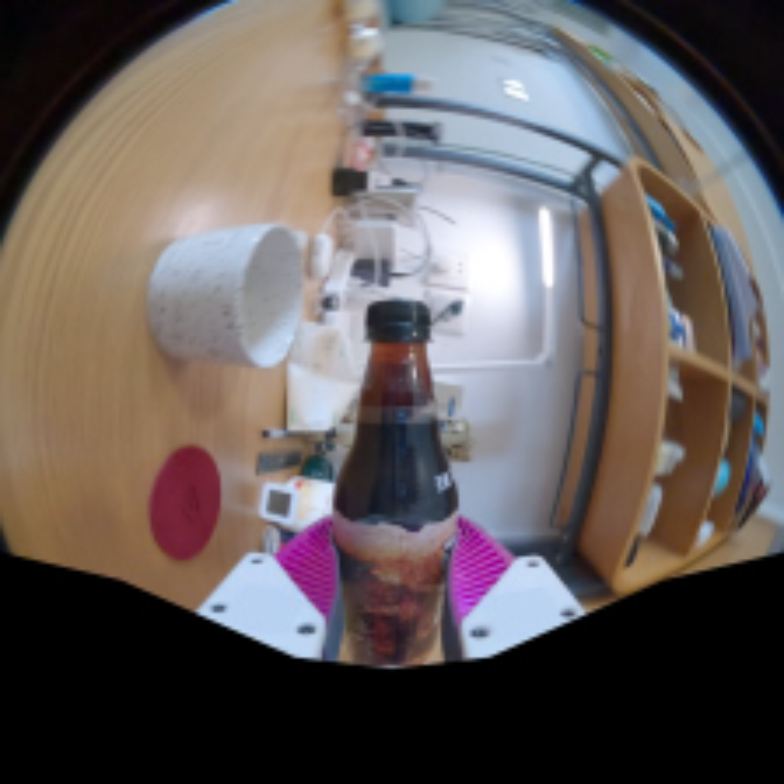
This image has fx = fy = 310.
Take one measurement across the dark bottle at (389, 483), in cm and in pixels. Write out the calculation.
Actual size ≈ 4.2 cm
Opposite edges: (337, 483), (453, 483)
Apparent size = 453 − 337 = 116 px
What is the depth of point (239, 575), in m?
0.08
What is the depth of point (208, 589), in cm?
17.6
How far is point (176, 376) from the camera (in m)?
0.16
